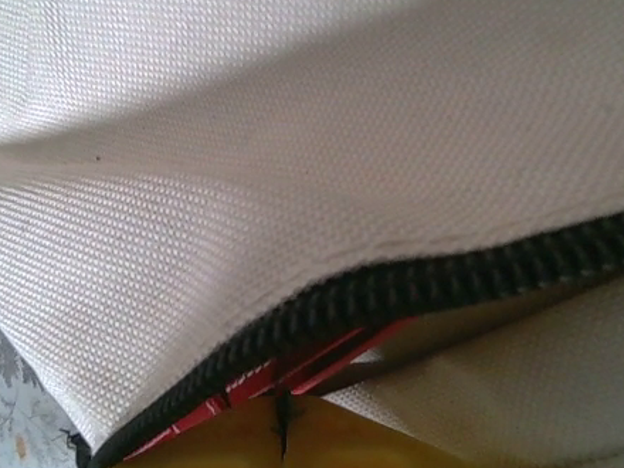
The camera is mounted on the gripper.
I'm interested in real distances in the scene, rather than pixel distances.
[INFO] the spot at pixel 358,404 → the spot at pixel 151,47 length: 3.0 inches
[INFO] the spot at pixel 460,429 → the spot at pixel 567,366 length: 0.8 inches
[INFO] the spot at pixel 64,295 → the spot at pixel 403,411 length: 2.4 inches
[INFO] range to the spot at pixel 358,404: 4.1 inches
[INFO] the spot at pixel 403,411 camera range: 4.0 inches
[INFO] the spot at pixel 407,463 depth: 2.8 inches
[INFO] distance from camera to the spot at pixel 460,429: 3.8 inches
[INFO] sensor-to-spot at pixel 64,295 distance: 3.3 inches
